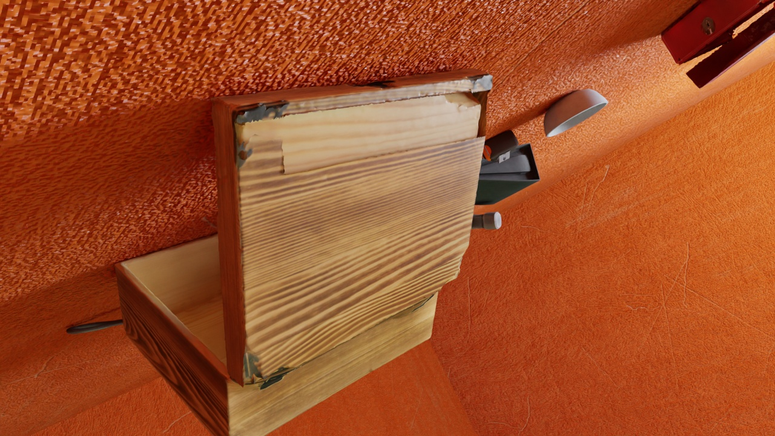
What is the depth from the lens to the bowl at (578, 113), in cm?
89.8
